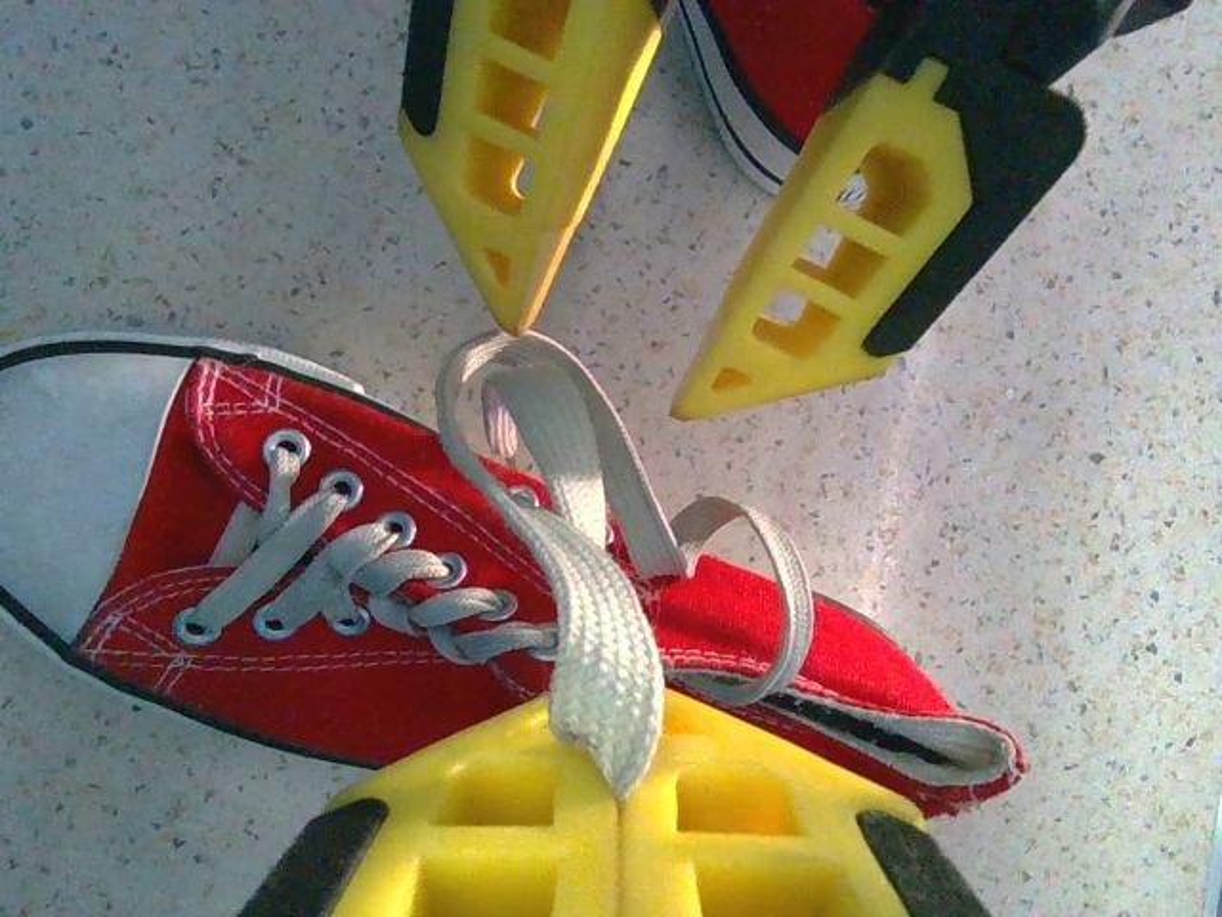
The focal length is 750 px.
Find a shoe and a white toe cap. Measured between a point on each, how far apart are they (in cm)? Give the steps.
Shoe: at (249, 545), depth ≈ 16.9 cm
White toe cap: at (83, 415), depth ≈ 15.7 cm
Offset across the image ≈ 4.2 cm
Depth offset = 16.9 - 15.7 = 1.2 cm
Distance = sqrt(offset across the image^2 + depth offset^2) = sqrt(4.2^2 + 1.2^2) = 4.4 cm
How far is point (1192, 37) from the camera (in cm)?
25.8
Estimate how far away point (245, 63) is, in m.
0.21
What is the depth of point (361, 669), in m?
0.18
